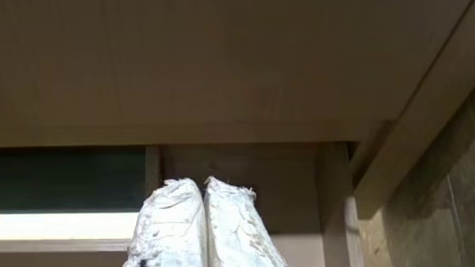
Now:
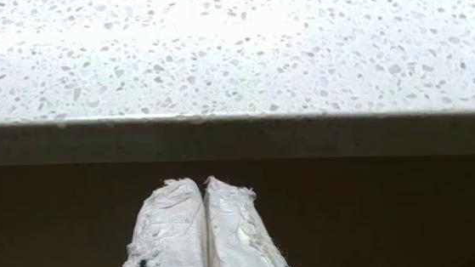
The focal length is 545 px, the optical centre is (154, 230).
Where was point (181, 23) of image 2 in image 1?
out of view
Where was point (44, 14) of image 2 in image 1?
out of view
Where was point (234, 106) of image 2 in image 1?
out of view
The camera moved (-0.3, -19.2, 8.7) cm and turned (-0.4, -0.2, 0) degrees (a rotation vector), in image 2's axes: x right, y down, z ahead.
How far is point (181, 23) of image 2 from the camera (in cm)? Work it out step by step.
Match in image 1: out of view, so can't triangulate
Depth by eye ~ 26.5 cm
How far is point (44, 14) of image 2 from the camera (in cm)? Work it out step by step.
Match in image 1: out of view, so can't triangulate
Depth by eye ~ 27.1 cm
